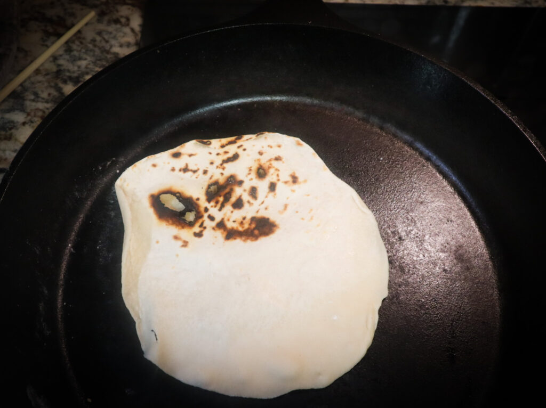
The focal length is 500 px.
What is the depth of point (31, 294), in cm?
29.9
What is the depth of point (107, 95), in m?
0.346
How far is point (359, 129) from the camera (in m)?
0.371
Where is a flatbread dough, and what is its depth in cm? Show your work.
Position in the image: (248, 266)
Endpoints: (133, 165), (360, 359)
Size in the image = sqrt((360 - 133)^2 + (359 - 165)^2) = 299 px
Physical size ≈ 18.0 cm
Distance = focal length * physical size / size in the image = 500 * 18.0 / 299 = 30.1 cm
